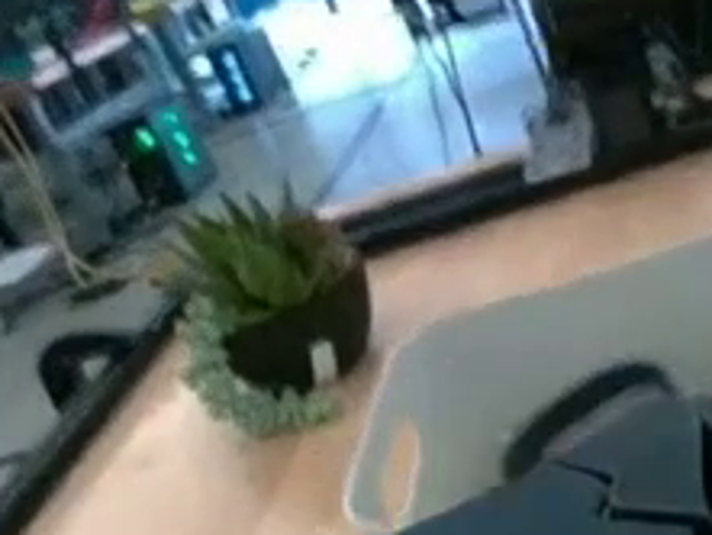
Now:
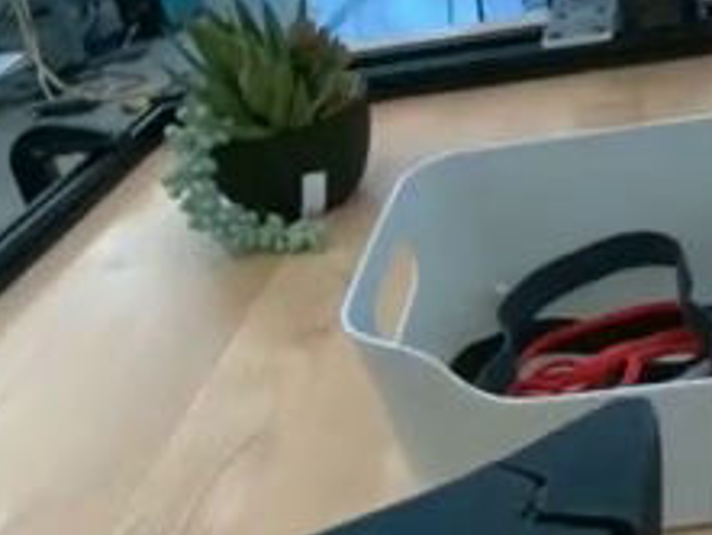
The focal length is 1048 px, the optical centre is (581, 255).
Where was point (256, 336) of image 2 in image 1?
[287, 516]
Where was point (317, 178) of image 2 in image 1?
[324, 348]
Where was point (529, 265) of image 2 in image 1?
[529, 411]
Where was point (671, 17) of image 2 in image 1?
[643, 133]
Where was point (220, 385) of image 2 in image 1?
out of view
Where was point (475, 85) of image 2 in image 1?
[468, 227]
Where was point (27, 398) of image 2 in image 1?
out of view
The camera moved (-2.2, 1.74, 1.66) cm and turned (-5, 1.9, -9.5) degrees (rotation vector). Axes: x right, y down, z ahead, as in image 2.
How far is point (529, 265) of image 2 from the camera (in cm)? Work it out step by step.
Match in image 1: (529, 411)
Lens distortion: small
Without the rotation = (529, 411) rotated by (5, -1.9, 9.5) degrees = (477, 306)
Shift in x = 477 - 529 = -52 px
Pixels from centre = 477 - 581 = -104 px
Depth = (focal length · move right - pixels from centre · move ahead) / shift = (1048 · (-2.2) - (-104) · 1.66) / (-52) = (-2305.6 - (-172.64)) / (-52) = -2132.96 / (-52) = 41.0 cm
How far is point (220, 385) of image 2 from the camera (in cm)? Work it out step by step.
Match in image 1: out of view, so can't triangulate
Estimated depth ≈ 43.9 cm
